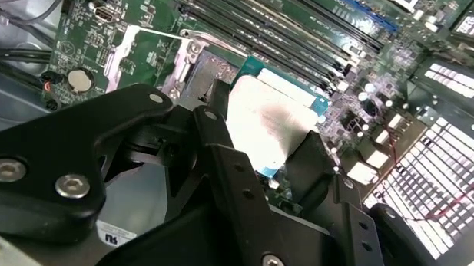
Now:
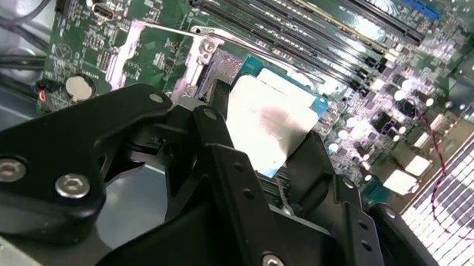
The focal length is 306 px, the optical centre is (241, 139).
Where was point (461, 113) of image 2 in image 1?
[415, 114]
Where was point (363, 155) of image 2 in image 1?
[331, 148]
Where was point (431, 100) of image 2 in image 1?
[390, 101]
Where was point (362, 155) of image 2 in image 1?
[330, 149]
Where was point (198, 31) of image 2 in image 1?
[186, 33]
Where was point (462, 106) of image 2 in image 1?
[417, 108]
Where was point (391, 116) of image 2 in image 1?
[356, 114]
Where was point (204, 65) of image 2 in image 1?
[191, 64]
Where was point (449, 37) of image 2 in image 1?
[406, 47]
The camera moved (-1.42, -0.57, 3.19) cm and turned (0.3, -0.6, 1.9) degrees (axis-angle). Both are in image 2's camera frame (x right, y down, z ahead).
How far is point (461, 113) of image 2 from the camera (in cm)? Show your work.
In image 1: (415, 114)
Lens distortion: small
Corrected for the turn = (415, 114) rotated by (-0.3, 0.6, -1.9) degrees = (418, 110)
Shift in x = 418 - 461 = -43 px
Pixels from centre = 418 - 241 = 177 px
Depth = (focal length · move right - pixels from centre · move ahead) / shift = (306 · (-1.42) - 177 · 3.19) / (-43) = (-434.52 - 564.63) / (-43) = -999.15 / (-43) = 23.2 cm
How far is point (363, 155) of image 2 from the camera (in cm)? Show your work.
In image 1: (331, 148)
Lens distortion: small
Corrected for the turn = (331, 148) rotated by (-0.3, 0.6, -1.9) degrees = (335, 147)
Shift in x = 335 - 363 = -28 px
Pixels from centre = 335 - 241 = 94 px
Depth = (focal length · move right - pixels from centre · move ahead) / shift = (306 · (-1.42) - 94 · 3.19) / (-28) = (-434.52 - 299.86) / (-28) = -734.38 / (-28) = 26.2 cm
